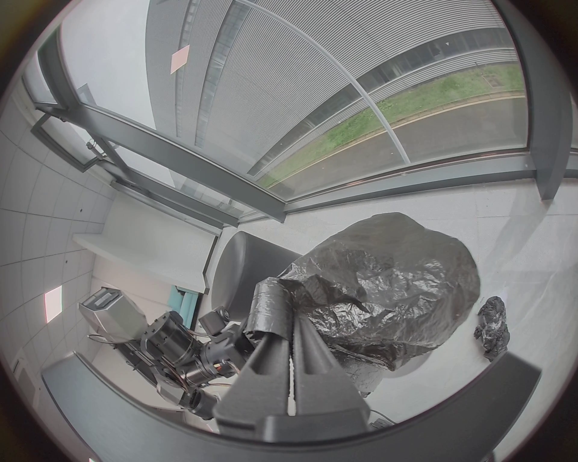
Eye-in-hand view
Along the viewing direction, how far away is the point at (270, 128)? Use cm. A rough figure will do. Answer in JSON.
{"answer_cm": 56}
Next: the point at (377, 143) or the point at (201, 288), which is closer to the camera? Answer in JSON.
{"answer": "point at (377, 143)"}
The point at (339, 99) or the point at (259, 177), farther from camera? Answer in JSON.
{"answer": "point at (259, 177)"}
From this vantage point, how far off is the point at (345, 101)? Use cm. A rough figure will do. Answer in JSON.
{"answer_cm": 36}
